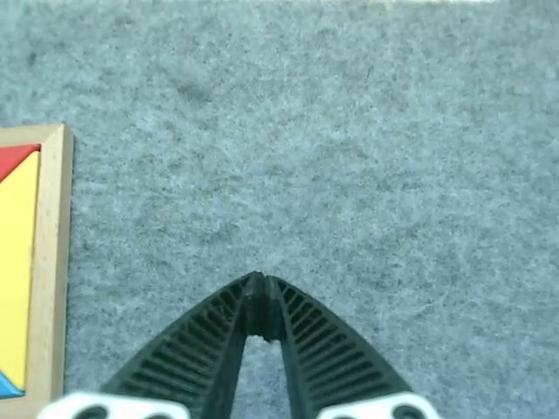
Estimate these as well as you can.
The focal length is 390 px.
Measured from the camera, the farther of the spot at (x=258, y=377) and the spot at (x=162, y=70) is the spot at (x=162, y=70).
The range from the camera to the spot at (x=220, y=88) is 18.4 cm.
The spot at (x=64, y=51) is at a depth of 19.0 cm.
The distance between the camera and the spot at (x=300, y=216) comes out to 16.7 cm.
From the lens, the spot at (x=127, y=181) is about 17.2 cm away.
The distance between the camera and the spot at (x=474, y=253) comes out to 16.1 cm.
As the crow flies, the spot at (x=162, y=70) to the spot at (x=64, y=51) is 4.9 cm.
